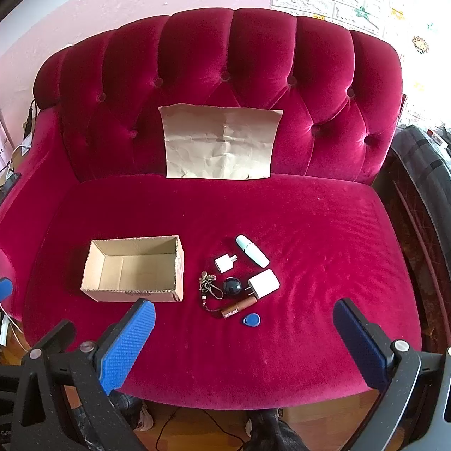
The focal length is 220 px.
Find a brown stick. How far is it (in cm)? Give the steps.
Location: (239, 307)
Opposite edges: (222, 315), (255, 297)
Apparent span = sqrt((255 - 222)^2 + (315 - 297)^2) = 38 px
Real span: about 7.4 cm
Depth = focal length * real span / apparent span = 220 * 7.4 / 38 = 42.8 cm
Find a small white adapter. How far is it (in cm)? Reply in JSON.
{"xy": [224, 263], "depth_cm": 44.3}
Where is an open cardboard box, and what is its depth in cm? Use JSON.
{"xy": [133, 269], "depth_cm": 43.5}
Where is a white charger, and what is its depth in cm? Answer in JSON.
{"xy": [264, 283], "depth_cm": 42.5}
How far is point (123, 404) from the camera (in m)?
0.370
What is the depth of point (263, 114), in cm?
46.7
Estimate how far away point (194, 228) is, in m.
0.509
